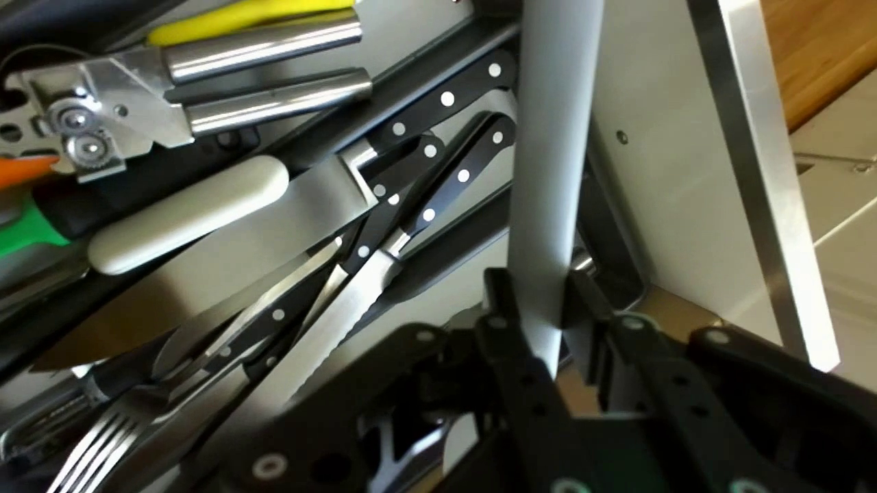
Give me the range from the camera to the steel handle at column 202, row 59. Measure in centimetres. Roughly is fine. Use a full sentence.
Relative to the camera, the steel handle at column 202, row 59 sits at a depth of 24 centimetres.
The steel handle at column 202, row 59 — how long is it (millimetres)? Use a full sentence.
From one end to the other, the steel handle at column 202, row 59 is roughly 98 millimetres.
